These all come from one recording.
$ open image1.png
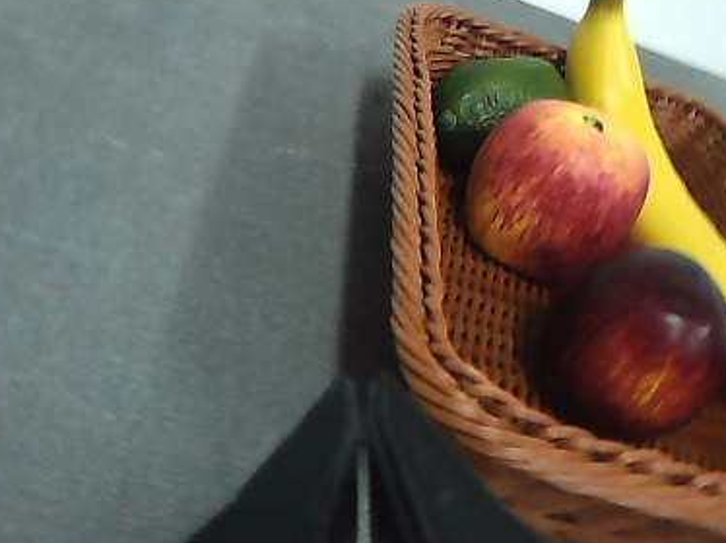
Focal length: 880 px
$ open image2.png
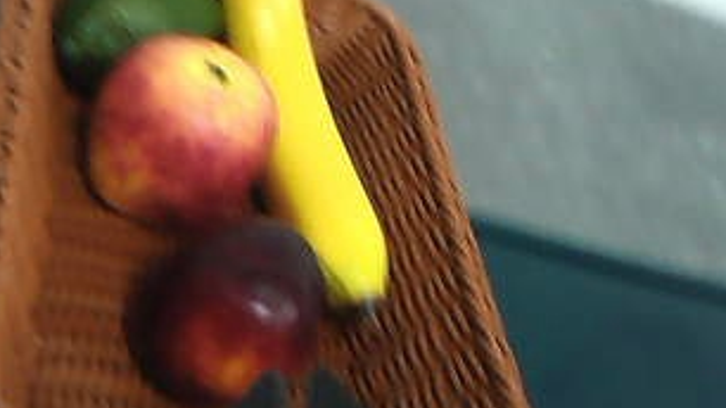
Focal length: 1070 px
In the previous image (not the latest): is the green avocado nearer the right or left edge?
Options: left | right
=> right
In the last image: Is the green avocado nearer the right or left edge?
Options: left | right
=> left
